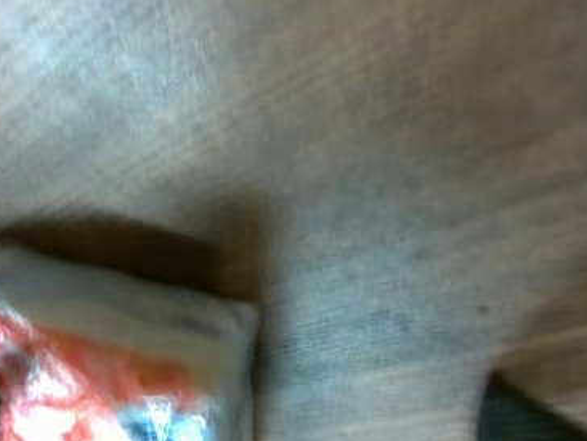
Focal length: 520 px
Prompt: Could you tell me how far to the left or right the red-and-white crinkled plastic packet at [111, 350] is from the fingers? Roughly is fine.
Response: Left by 1 inch

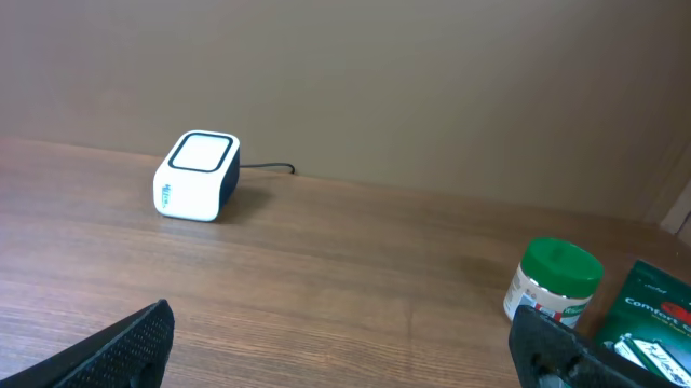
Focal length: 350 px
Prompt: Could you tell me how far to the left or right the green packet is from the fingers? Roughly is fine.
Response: Right by 11 inches

